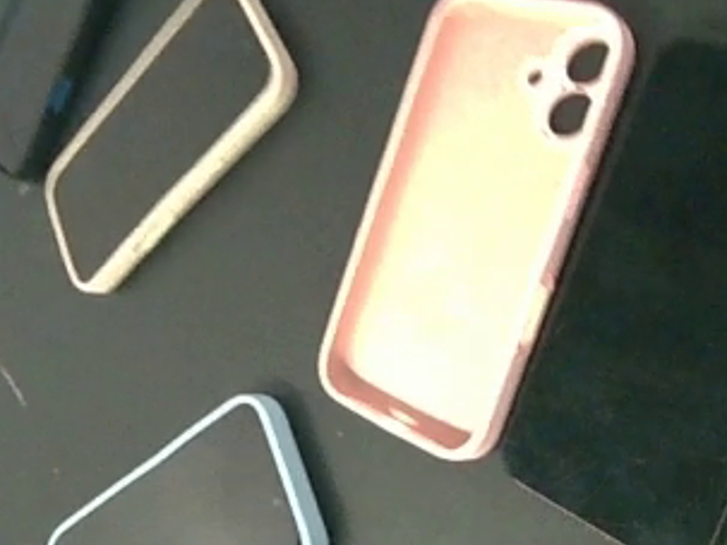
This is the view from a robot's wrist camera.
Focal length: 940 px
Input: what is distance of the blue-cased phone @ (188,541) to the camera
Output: I'd say 37.1 cm.
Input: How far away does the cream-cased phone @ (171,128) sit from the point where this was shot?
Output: Looks like 41.5 cm.
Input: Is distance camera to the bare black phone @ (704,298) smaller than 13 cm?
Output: No
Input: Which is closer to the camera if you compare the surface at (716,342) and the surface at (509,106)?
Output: The surface at (716,342) is nearer.
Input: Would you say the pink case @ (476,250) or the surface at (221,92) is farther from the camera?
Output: The surface at (221,92) is more distant.
